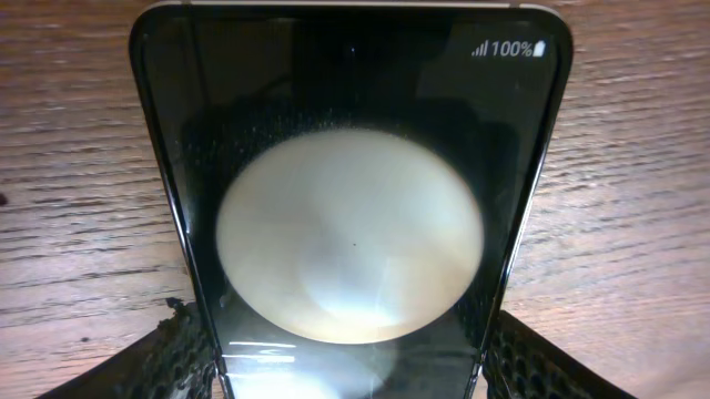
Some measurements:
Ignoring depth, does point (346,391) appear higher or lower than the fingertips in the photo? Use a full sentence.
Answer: In the photo, point (346,391) appears lower than the fingertips.
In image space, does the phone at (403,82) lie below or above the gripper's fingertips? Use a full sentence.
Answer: In the photo, the phone at (403,82) is above the gripper's fingertips.
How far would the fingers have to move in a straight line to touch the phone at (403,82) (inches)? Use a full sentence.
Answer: From the end effector fingertips to the phone at (403,82) it is 2.5 inches.
